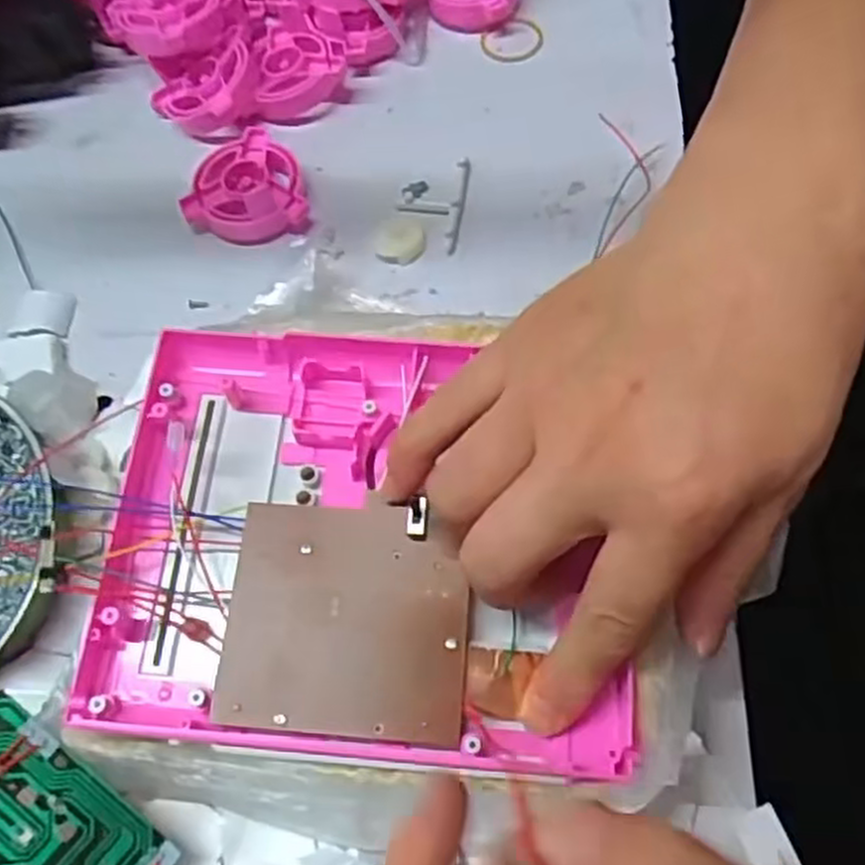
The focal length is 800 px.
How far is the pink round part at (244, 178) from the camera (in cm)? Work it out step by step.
Opposite edges: (179, 202), (309, 202)
Real span ~ 5.8 cm
Apparent span = 309 - 179 = 130 px
Distance = focal length * real span / apparent span = 800 * 5.8 / 130 = 35.7 cm
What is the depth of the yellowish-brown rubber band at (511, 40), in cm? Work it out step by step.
Opposite edges: (480, 40), (544, 40)
Real span ~ 3.2 cm
Apparent span = 544 - 480 = 64 px
Distance = focal length * real span / apparent span = 800 * 3.2 / 64 = 40.0 cm
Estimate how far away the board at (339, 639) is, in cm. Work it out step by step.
Opposite edges: (226, 626), (468, 626)
Real span ~ 7.4 cm
Apparent span = 468 - 226 = 242 px
Distance = focal length * real span / apparent span = 800 * 7.4 / 242 = 24.5 cm
